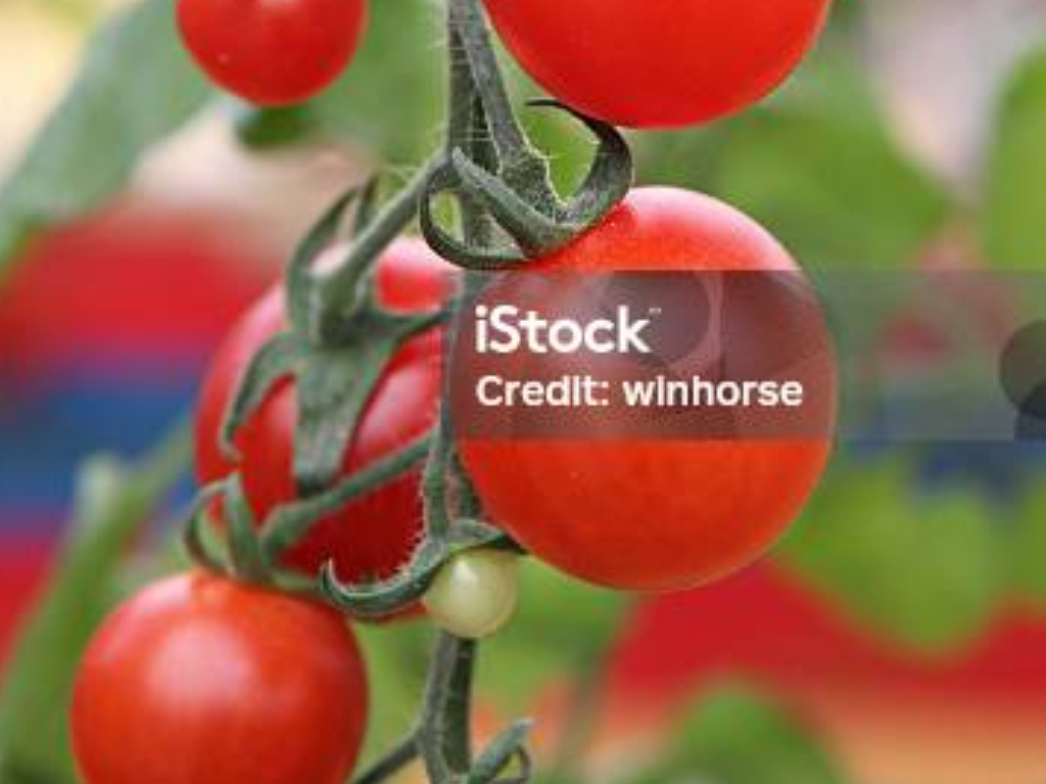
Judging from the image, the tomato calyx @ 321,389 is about 3 cm long.
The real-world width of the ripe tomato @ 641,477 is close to 3 cm.
